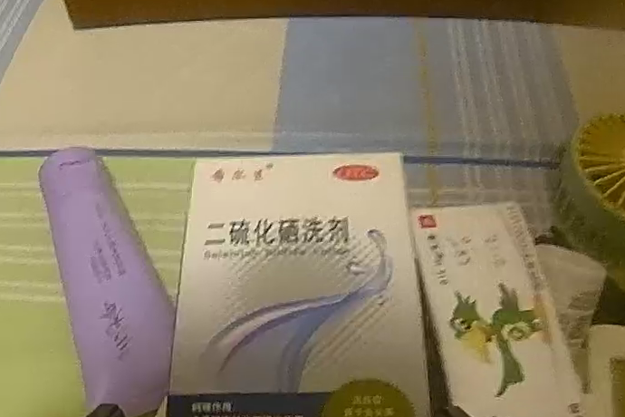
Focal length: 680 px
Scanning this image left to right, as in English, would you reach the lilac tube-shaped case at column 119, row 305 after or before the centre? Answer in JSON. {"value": "before"}
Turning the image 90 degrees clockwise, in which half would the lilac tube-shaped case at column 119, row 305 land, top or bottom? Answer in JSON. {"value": "top"}
